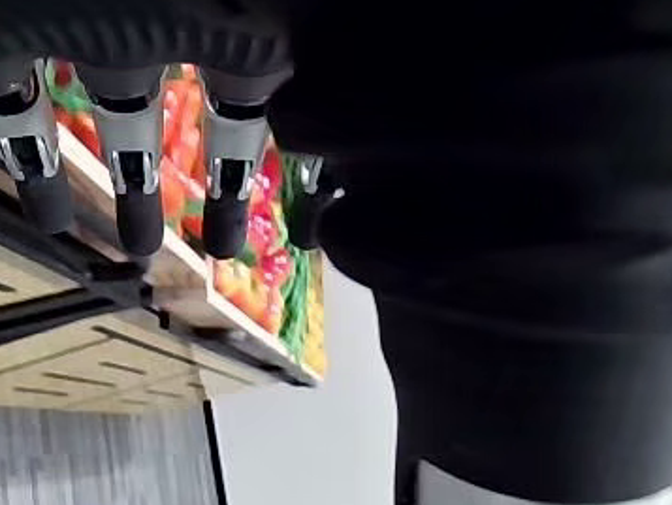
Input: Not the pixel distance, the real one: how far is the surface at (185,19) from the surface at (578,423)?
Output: 6.7 centimeters
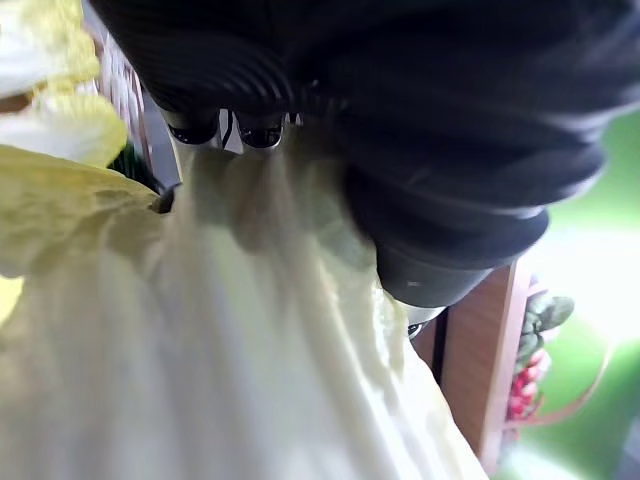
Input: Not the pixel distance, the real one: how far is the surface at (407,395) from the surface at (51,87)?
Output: 44.6 centimeters
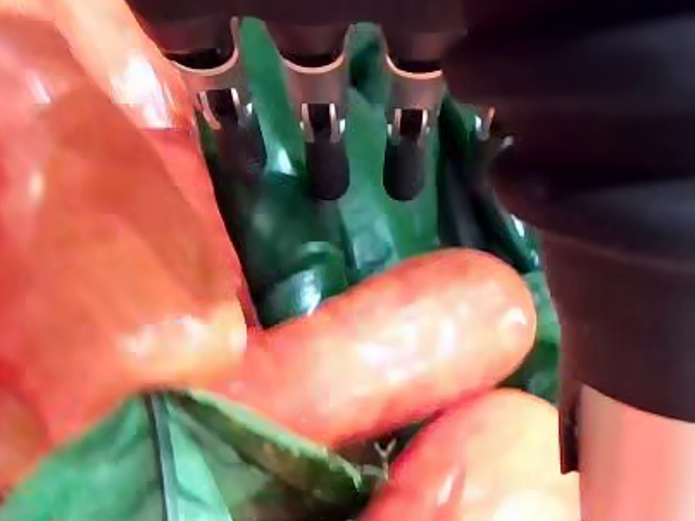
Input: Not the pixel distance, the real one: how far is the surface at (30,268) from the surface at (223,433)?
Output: 5.2 centimeters
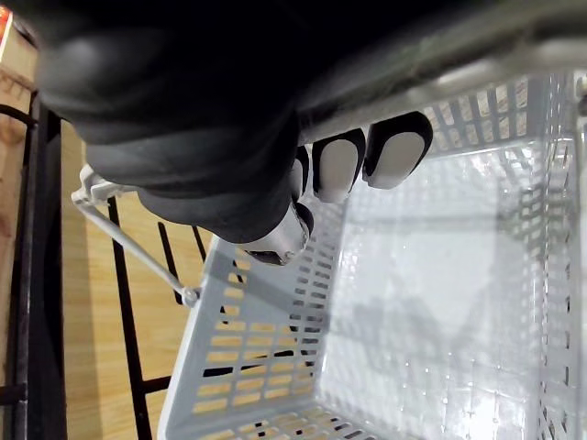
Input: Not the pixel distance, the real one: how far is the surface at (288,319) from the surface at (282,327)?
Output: 1.2 centimeters
